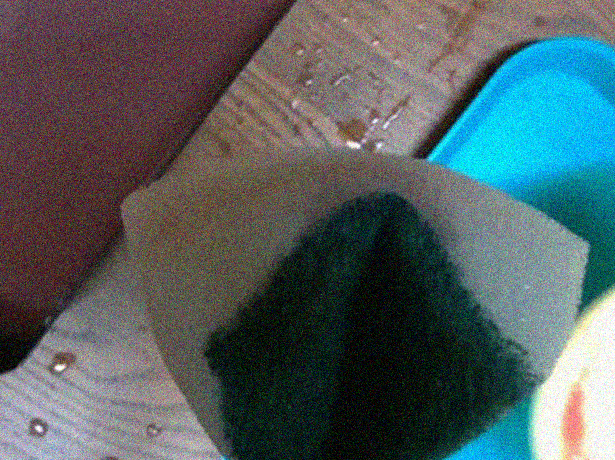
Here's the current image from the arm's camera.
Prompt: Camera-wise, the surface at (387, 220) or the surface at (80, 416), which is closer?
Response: the surface at (387, 220)

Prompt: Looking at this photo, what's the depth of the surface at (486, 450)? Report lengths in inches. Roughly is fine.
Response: 13 in

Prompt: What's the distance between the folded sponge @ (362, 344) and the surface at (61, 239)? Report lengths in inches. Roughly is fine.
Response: 10 in

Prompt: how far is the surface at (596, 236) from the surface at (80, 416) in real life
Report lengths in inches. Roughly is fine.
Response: 12 in

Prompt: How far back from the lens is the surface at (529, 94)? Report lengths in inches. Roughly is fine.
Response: 12 in

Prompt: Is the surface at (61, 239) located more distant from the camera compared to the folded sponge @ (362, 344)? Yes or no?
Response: yes

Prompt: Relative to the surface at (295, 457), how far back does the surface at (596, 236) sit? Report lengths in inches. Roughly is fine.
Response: 10 in

